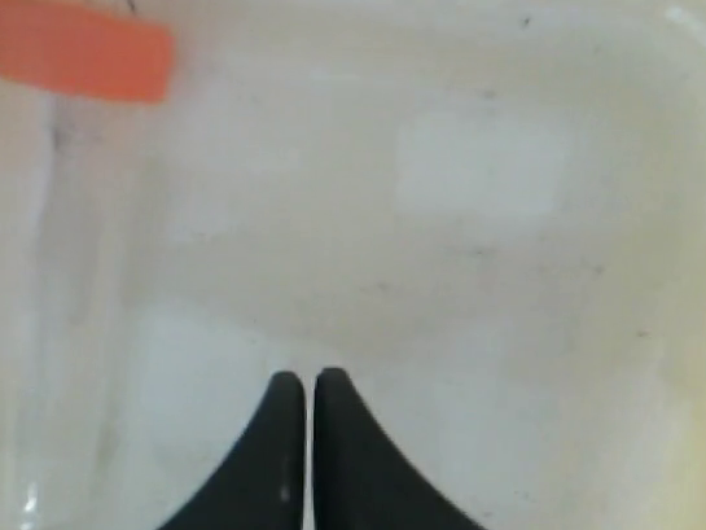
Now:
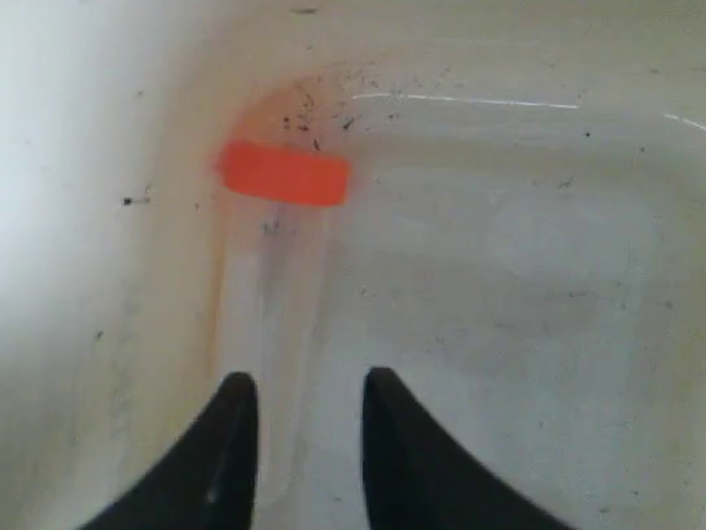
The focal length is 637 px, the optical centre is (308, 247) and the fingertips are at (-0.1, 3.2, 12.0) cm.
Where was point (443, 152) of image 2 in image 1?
[325, 30]
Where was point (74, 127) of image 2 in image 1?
out of view
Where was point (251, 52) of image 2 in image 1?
out of view
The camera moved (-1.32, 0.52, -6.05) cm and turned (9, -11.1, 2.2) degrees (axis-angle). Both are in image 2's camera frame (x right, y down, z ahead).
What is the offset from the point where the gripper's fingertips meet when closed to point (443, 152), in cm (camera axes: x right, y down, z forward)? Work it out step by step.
Match in image 1: (325, 30)
Lens distortion: small
Without the rotation = (325, 30) rotated by (-9, 11.1, -2.2) degrees = (441, 131)
Shift in y = 131 - 152 = -21 px
Pixels from centre = 131 - 247 = -116 px
Depth = (focal length * move down - pixels from centre * move ahead) / shift = (637 * 0.52 - (-116) * (-6.05)) / (-21) = (331.24 - 701.8) / (-21) = -370.56 / (-21) = 17.6 cm
Right of the camera = (x - centre x) * depth / focal length = (443 - 308) * 17.6 / 637 = 3.7 cm
Down from the camera = (y - centre y) * depth / focal length = (152 - 247) * 17.6 / 637 = -2.6 cm
Offset = (right, down, depth) - fingertips = (3.7, -2.6, 17.6) - (-0.1, 3.2, 12.0) = (3.8, -5.8, 5.6) cm
Is that point where the fingertips would close? no
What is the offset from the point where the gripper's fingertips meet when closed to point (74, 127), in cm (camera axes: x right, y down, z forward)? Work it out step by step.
Match in image 1: out of view, so can't triangulate
Depth by eye: about 11.3 cm
Right of the camera = (x - centre x) * depth / focal length = (74 - 308) * 11.3 / 637 = -4.2 cm
Down from the camera = (y - centre y) * depth / focal length = (127 - 247) * 11.3 / 637 = -2.1 cm
Offset = (right, down, depth) - fingertips = (-4.2, -2.1, 11.3) - (-0.1, 3.2, 12.0) = (-4.1, -5.3, -0.7) cm
Is that point where the fingertips would close? no
